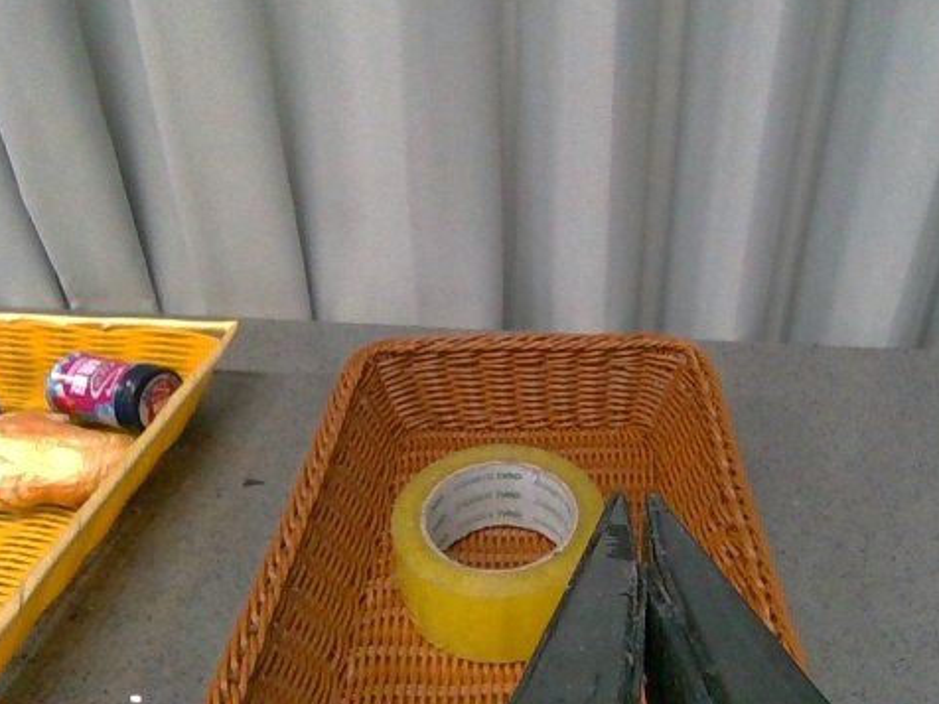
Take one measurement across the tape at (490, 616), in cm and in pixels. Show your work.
Actual span ≈ 11.6 cm
Opposite edges: (432, 641), (528, 449)
Apparent span = √((528 - 432)² + (641 - 449)²) = 215 px
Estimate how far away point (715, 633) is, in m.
0.073
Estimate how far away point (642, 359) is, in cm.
54.6
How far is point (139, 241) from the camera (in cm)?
68.0
